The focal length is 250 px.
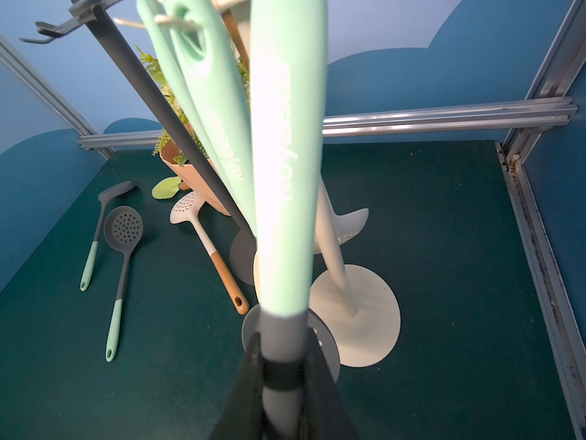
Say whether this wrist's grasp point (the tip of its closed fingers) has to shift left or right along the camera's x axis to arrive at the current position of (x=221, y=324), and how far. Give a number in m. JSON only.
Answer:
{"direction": "left", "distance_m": 0.120}

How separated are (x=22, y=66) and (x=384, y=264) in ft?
3.366

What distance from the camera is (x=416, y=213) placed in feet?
1.517

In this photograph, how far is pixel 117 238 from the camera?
0.574 m

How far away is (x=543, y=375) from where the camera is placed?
32.3cm

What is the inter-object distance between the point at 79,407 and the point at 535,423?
2.140 feet

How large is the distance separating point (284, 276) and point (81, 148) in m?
1.047

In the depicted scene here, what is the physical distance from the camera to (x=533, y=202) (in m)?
0.438

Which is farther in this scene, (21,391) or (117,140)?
(117,140)

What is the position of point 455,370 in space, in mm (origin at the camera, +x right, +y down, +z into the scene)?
(203, 176, 341)

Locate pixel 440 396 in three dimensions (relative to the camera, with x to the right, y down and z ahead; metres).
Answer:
(0.178, 0.201, 0.331)

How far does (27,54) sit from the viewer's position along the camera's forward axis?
1.938ft

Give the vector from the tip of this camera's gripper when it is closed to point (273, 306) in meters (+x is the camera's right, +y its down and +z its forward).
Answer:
(0.002, -0.023, -0.028)

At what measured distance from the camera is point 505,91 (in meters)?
0.421

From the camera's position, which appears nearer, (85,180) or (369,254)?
(369,254)

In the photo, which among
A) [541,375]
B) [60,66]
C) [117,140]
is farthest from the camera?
[117,140]

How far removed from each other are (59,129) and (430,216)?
105.6 centimetres

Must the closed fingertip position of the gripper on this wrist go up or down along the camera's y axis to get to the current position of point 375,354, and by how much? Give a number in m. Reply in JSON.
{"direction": "down", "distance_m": 0.127}

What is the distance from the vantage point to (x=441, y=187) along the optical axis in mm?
476

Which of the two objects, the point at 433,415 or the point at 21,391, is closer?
the point at 433,415

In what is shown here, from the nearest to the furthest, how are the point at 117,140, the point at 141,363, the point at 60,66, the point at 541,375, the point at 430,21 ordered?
the point at 541,375
the point at 430,21
the point at 141,363
the point at 60,66
the point at 117,140

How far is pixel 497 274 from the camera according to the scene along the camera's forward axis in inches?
15.19

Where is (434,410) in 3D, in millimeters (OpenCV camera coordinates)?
(168, 213, 326)

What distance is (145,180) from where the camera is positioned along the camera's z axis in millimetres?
720

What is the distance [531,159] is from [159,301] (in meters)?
0.725

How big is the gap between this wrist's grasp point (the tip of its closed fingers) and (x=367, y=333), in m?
0.321

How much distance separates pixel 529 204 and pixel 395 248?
0.222m
